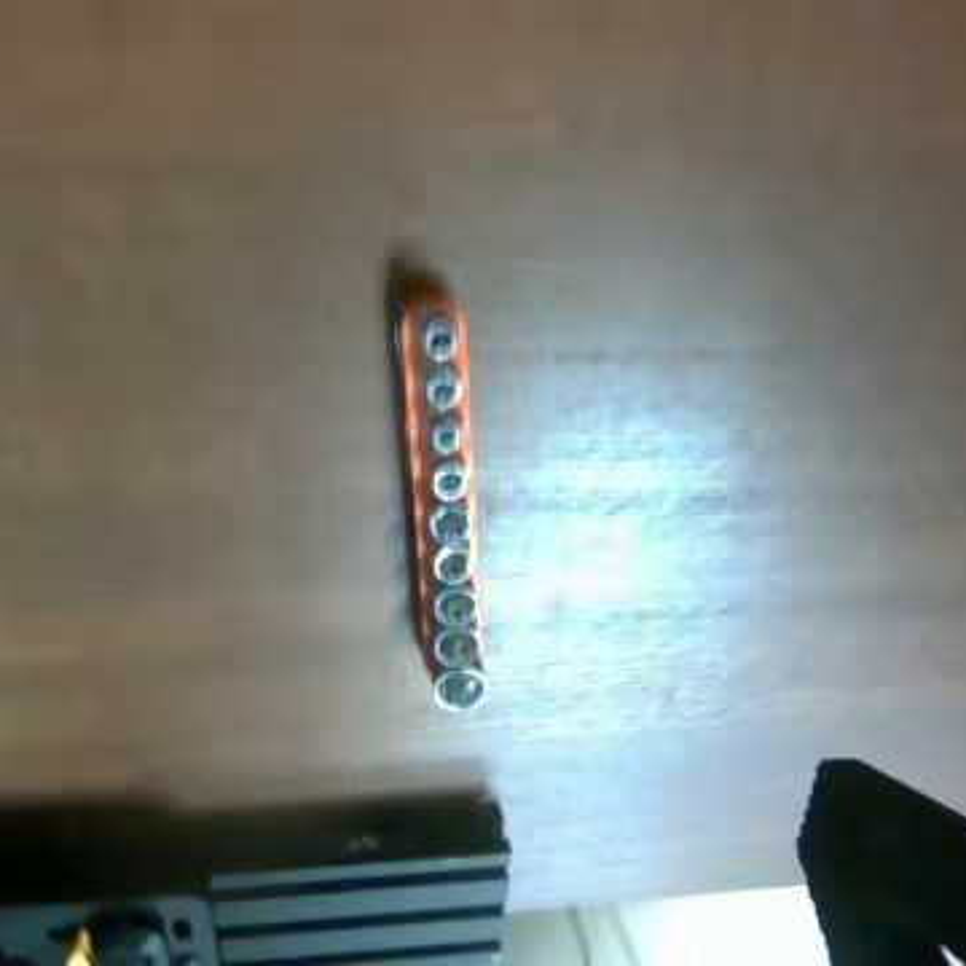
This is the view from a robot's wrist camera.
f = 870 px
As shown by the wrist cam, the gripper reaches the orange socket rail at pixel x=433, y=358 in aim by moving up.
To bring the tool in line with the orange socket rail, nudge it right.
